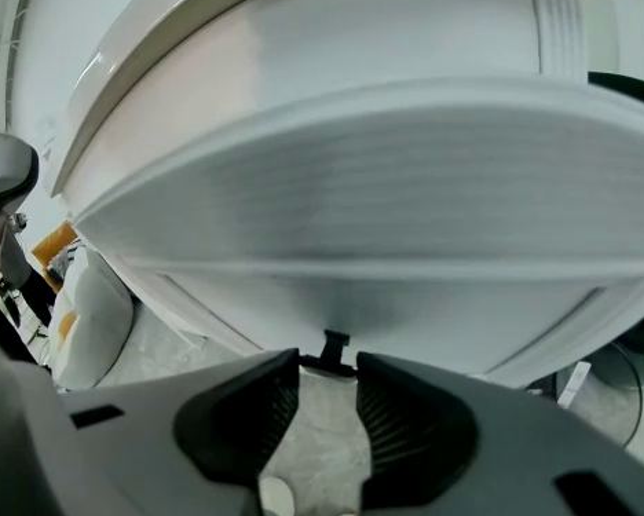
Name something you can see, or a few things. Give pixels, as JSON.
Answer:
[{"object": "small black handle", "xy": [330, 352]}]

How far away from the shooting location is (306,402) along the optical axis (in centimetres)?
56.1

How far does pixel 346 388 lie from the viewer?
22.30 inches

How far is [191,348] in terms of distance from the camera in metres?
0.768

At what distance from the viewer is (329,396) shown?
1.830 ft
